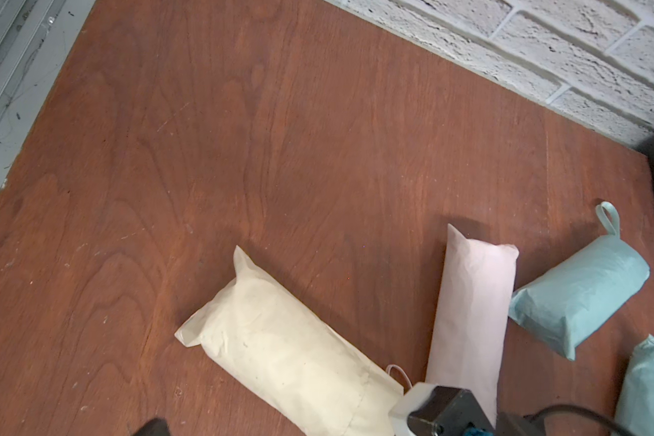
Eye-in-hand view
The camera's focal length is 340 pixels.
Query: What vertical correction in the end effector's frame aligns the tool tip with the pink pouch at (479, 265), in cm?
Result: Go 7.3 cm down.
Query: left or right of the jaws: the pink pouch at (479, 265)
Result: That's right.
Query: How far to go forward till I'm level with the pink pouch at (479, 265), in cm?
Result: Around 19.9 cm forward.
